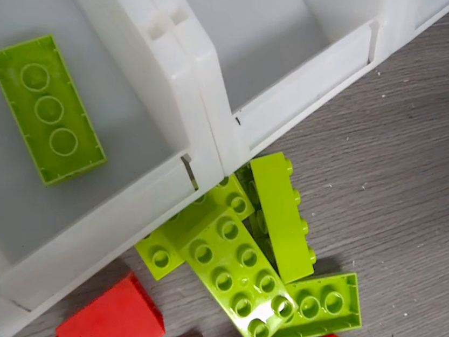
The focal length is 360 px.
Prompt: Find the true width of the lime brick at (50, 115).
(A) 2 cm
(B) 3 cm
Response: B

